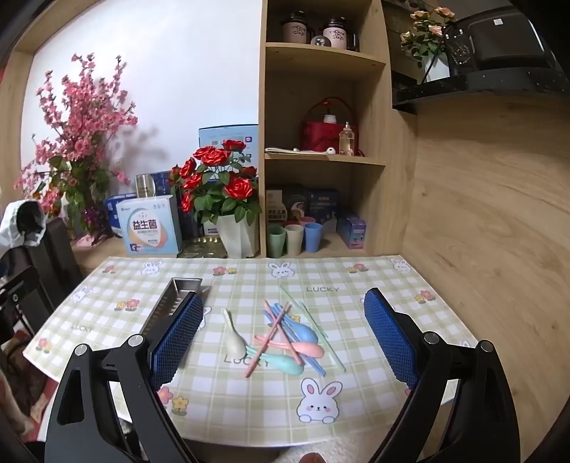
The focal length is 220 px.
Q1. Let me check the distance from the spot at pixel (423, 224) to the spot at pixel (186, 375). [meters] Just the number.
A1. 0.796

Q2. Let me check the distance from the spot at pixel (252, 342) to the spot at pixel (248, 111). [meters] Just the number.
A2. 0.931

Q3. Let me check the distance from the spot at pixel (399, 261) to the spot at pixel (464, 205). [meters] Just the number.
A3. 0.351

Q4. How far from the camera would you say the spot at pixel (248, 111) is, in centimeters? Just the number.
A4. 89.3

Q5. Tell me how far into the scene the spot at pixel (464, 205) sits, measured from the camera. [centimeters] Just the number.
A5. 43.9

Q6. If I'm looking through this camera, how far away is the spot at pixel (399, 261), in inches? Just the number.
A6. 29.0

